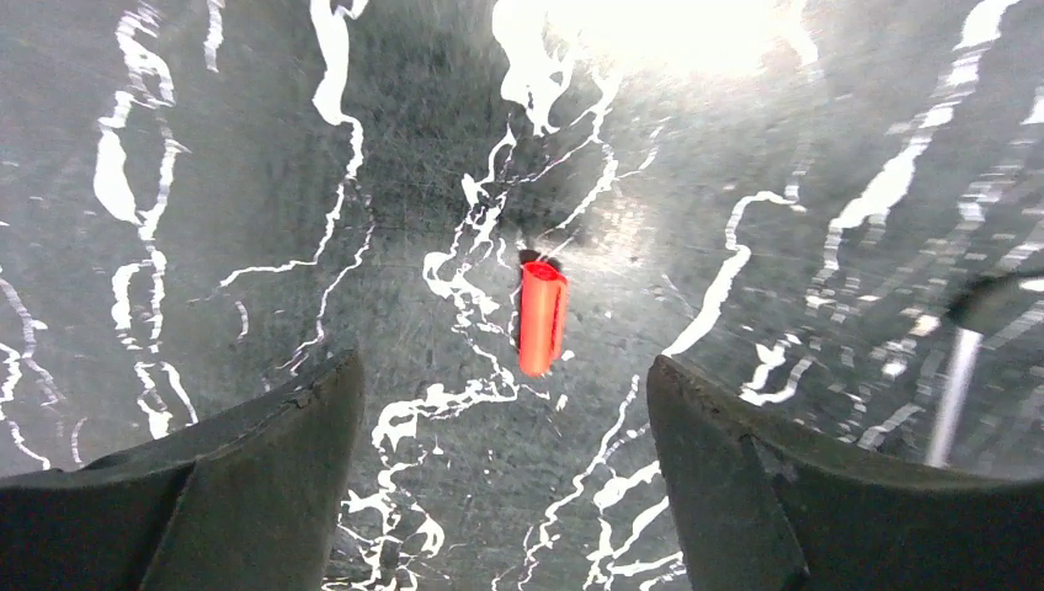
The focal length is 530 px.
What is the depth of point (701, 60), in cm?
15.1
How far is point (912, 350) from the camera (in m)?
0.215
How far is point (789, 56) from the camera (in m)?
0.152
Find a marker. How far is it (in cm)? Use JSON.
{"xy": [542, 314], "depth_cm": 18.2}
